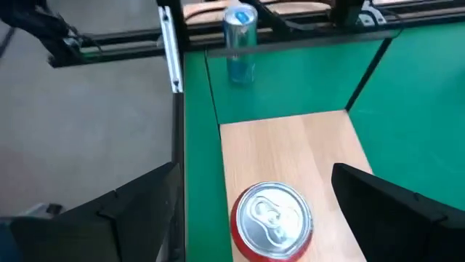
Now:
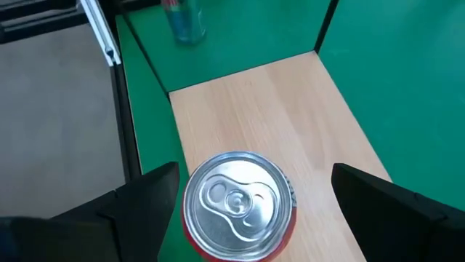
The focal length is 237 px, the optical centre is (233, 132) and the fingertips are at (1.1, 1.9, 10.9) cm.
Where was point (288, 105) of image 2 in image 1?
[316, 152]
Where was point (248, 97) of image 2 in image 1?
[284, 139]
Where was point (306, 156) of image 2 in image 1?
[325, 197]
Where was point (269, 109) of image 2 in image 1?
[299, 152]
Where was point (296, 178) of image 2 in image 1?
[314, 213]
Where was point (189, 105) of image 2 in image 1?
[235, 138]
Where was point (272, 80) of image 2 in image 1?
[306, 129]
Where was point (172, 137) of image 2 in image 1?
[216, 161]
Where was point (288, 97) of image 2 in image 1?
[317, 145]
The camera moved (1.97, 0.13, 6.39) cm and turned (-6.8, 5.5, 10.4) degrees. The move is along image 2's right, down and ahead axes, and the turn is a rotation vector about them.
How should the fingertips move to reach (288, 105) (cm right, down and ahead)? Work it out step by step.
In image 1: (316, 152)
Lens distortion: small
Without the rotation = (316, 152) rotated by (6.8, -5.5, -10.4) degrees = (291, 111)
Parallax in y = 111 - 105 = 6 px, too small to triangulate
Estimated depth ≈ 28.4 cm
Right of the camera = (x - centre x) · depth / focal length = (288 - 233) · 28.4 / 237 = 6.6 cm
Down from the camera = (y - centre y) · depth / focal length = (105 - 132) · 28.4 / 237 = -3.2 cm
From the fingertips = (right, down, depth) - fingertips = (6.6, -3.2, 28.4) - (1.1, 1.9, 10.9) = (5.5, -5.1, 17.5) cm
Would closing now pinch that exact spot? no
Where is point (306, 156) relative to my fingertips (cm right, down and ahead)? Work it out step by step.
In image 1: (325, 197)
Lens distortion: small
Without the rotation = (325, 197) rotated by (6.8, -5.5, -10.4) degrees = (305, 152)
Parallax in y = 152 - 156 = -4 px, too small to triangulate
Estimated depth ≈ 25.5 cm
Right of the camera = (x - centre x) · depth / focal length = (306 - 233) · 25.5 / 237 = 7.9 cm
Down from the camera = (y - centre y) · depth / focal length = (156 - 132) · 25.5 / 237 = 2.6 cm
From the fingertips = (right, down, depth) - fingertips = (7.9, 2.6, 25.5) - (1.1, 1.9, 10.9) = (6.8, 0.7, 14.6) cm
Would closing now pinch that exact spot? no
